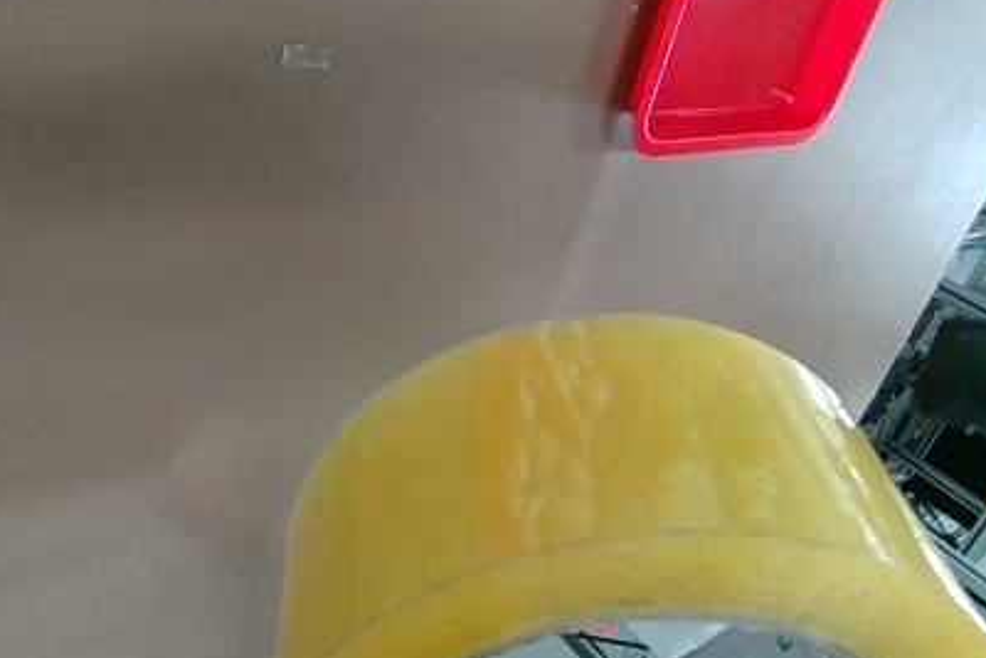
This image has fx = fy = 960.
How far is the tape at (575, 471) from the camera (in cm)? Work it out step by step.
True size ≈ 9.7 cm
Edge pixels: (282, 616), (972, 616)
Size in pixels = 972 - 282 = 690 px
Distance = focal length * true size / size in pixels = 960 * 9.7 / 690 = 13.5 cm
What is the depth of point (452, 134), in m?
0.674
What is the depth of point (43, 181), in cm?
52.0
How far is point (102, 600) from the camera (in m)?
0.733
